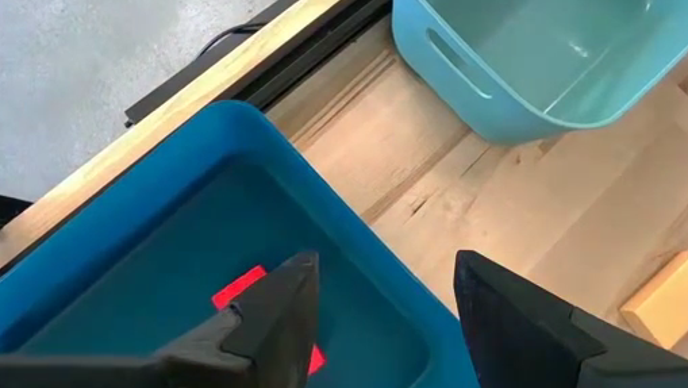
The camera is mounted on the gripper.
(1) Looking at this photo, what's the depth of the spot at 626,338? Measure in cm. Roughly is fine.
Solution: About 6 cm from the camera.
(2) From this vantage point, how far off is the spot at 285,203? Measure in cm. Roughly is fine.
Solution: Looks like 26 cm.
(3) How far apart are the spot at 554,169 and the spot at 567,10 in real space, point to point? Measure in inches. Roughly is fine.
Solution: It's about 4 in.
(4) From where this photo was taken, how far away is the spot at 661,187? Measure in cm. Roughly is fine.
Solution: It's roughly 28 cm from the lens.
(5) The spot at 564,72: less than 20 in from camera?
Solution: Yes.
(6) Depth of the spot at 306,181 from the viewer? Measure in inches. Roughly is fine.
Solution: The camera is 9 in from the spot at 306,181.
